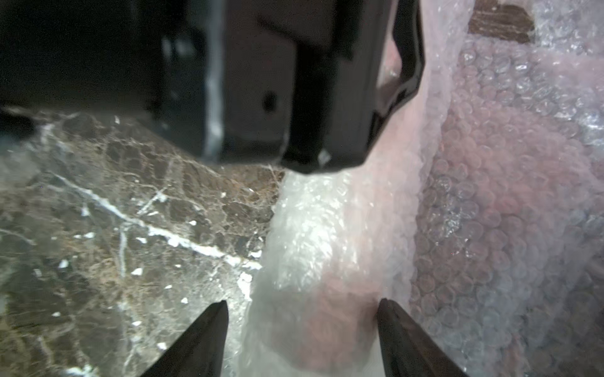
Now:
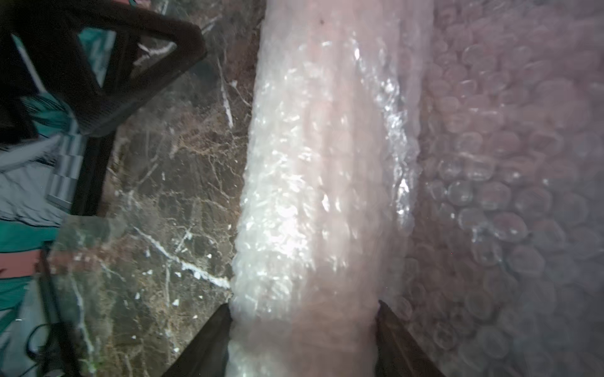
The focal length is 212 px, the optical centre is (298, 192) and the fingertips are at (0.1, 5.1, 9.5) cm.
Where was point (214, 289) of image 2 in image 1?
[199, 258]
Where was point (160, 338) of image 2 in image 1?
[108, 313]
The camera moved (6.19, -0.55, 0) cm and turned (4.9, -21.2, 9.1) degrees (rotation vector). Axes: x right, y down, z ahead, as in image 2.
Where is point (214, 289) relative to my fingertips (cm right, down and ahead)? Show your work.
Same point in image 1: (199, 258)
Lens distortion: small
Without the rotation = (199, 258) rotated by (-4.9, 21.2, -9.1) degrees = (294, 280)
Parallax in x = 294 - 214 = 80 px
Pixels from centre = 294 - 298 = -4 px
Depth = (focal length · move right - pixels from centre · move ahead) / parallax = (212 · 6.19 - (-4) · 0) / 80 = (1312.28 - 0) / 80 = 1312.28 / 80 = 16.4 cm
Right of the camera ≈ -6.5 cm
Down from the camera ≈ 7.0 cm
Offset = (right, down, depth) - fingertips = (-6.5, 7.0, 16.4) - (0.1, 5.1, 9.5) = (-6.6, 1.9, 6.9) cm
Is that point where the fingertips would close? no
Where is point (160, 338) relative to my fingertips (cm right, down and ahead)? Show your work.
Same point in image 1: (108, 313)
Lens distortion: small
Without the rotation = (108, 313) rotated by (-4.9, 21.2, -9.1) degrees = (230, 330)
Parallax in x = 230 - 160 = 70 px
Pixels from centre = 230 - 298 = -68 px
Depth = (focal length · move right - pixels from centre · move ahead) / parallax = (212 · 6.19 - (-68) · 0) / 70 = (1312.28 - 0) / 70 = 1312.28 / 70 = 18.7 cm
Right of the camera ≈ -12.3 cm
Down from the camera ≈ 12.1 cm
Offset = (right, down, depth) - fingertips = (-12.3, 12.1, 18.7) - (0.1, 5.1, 9.5) = (-12.4, 7.0, 9.2) cm
Is that point where the fingertips would close? no
